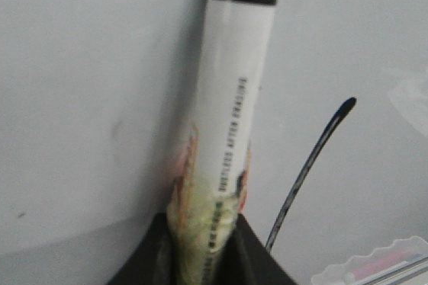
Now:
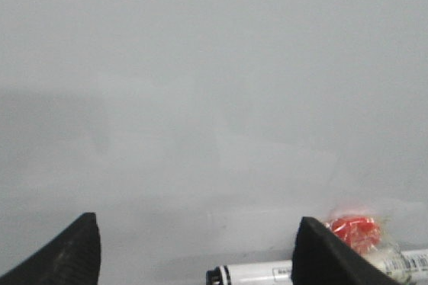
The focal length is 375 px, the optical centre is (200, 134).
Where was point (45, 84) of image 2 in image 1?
out of view
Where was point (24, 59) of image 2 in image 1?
out of view
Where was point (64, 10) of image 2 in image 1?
out of view
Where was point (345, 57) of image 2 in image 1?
out of view
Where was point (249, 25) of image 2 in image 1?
out of view
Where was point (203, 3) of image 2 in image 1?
out of view
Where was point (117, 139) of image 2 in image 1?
out of view
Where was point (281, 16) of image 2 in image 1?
out of view
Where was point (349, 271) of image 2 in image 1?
on the gripper
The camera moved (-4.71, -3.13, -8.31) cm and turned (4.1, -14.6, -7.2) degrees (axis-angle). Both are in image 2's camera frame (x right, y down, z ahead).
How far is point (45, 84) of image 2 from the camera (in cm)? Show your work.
In image 1: out of view, so can't triangulate
Depth by eye ~ 12.0 cm
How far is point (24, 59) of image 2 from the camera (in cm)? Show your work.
In image 1: out of view, so can't triangulate
Depth by eye ~ 11.4 cm
